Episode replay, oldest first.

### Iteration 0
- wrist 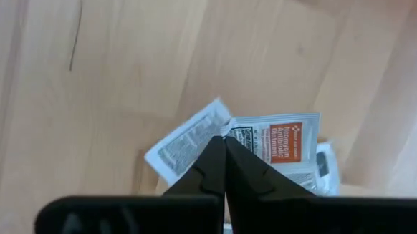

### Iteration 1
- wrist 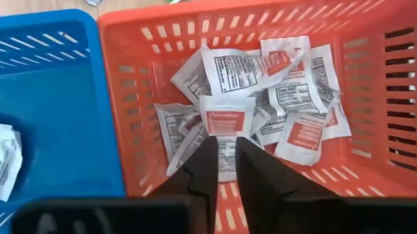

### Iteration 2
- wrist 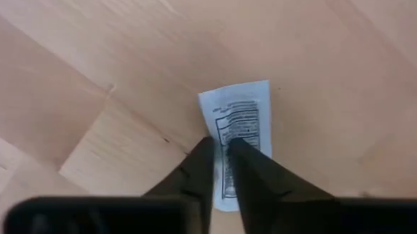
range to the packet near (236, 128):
4 inches
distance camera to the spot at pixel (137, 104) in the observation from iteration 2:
4 inches
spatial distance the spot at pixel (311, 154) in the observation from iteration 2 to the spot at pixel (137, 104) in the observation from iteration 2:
3 inches
